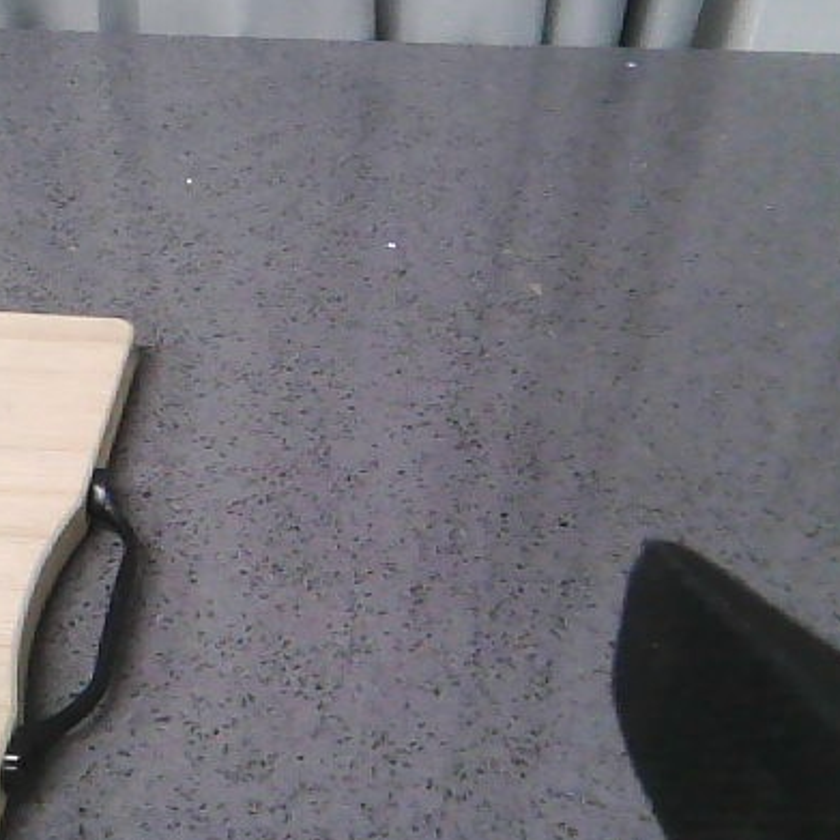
### Can you tell me the distance from the gripper's fingers to the black strap at pixel (x=35, y=737)?
A: 8.0in
B: 5.0in
C: 12.6in
A

